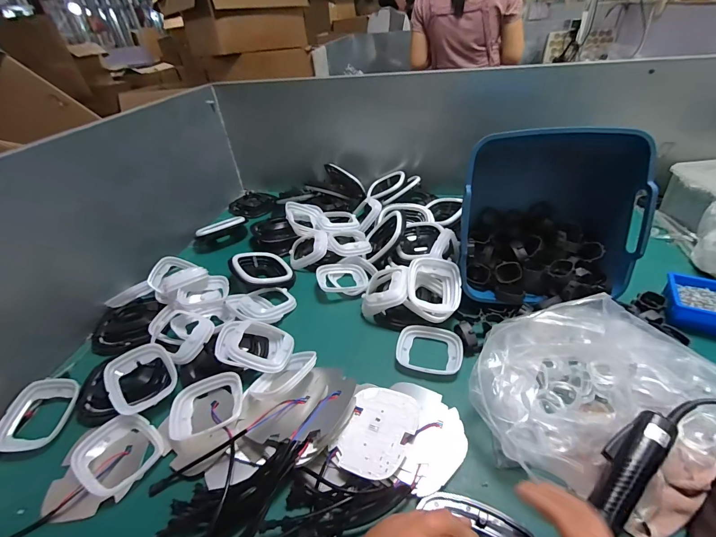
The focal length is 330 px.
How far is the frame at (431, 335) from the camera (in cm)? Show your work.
Endpoints: (395, 350), (463, 350)
Real span ~ 11.4 cm
Apparent span = 463 - 395 = 68 px
Distance from the camera = focal length * real span / apparent span = 330 * 11.4 / 68 = 55.3 cm
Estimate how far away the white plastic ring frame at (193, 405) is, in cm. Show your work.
Endpoints: (168, 418), (243, 393)
Real span ~ 11.8 cm
Apparent span = sqrt((243 - 168)**2 + (418 - 393)**2) = 79 px
Distance from the camera = focal length * real span / apparent span = 330 * 11.8 / 79 = 49.3 cm
